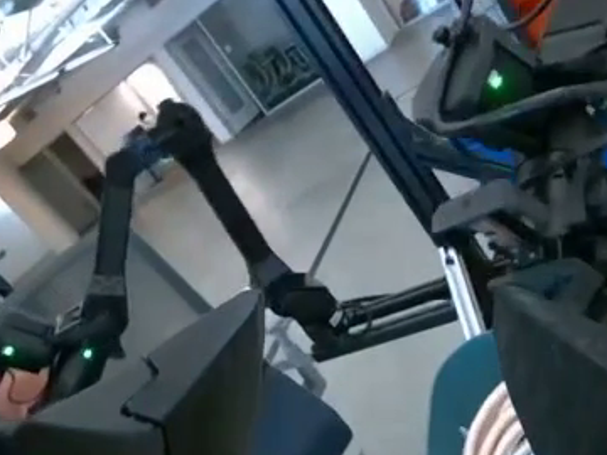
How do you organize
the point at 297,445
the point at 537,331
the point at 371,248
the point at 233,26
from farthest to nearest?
the point at 233,26
the point at 371,248
the point at 297,445
the point at 537,331

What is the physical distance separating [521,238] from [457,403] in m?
0.194

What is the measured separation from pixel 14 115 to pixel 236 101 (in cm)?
215.8

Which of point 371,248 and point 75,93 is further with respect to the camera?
point 75,93

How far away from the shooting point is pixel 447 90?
0.338 metres

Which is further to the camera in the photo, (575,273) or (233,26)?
(233,26)

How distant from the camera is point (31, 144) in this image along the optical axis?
542.1 cm

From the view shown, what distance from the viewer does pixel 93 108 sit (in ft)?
17.732

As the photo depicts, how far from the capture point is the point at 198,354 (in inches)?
2.99

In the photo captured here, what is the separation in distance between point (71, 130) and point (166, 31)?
134.1cm

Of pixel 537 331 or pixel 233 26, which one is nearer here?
pixel 537 331

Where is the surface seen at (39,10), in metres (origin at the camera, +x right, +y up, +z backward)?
(-2.339, 1.925, -4.870)

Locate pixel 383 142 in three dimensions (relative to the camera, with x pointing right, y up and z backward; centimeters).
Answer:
(8.4, 9.0, -57.0)

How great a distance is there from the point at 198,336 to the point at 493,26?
31.6cm

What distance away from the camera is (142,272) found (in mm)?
1365

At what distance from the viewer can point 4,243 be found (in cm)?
524.1

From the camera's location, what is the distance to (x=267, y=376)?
4.770 ft

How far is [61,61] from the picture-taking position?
5279 millimetres

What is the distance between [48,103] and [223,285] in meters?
3.224

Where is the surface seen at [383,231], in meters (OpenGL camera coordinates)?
(0.435, -0.022, -2.950)

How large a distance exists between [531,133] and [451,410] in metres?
0.223

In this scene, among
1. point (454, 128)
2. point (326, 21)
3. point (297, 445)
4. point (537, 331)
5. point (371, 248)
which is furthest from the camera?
point (371, 248)

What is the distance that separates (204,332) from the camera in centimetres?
8.4
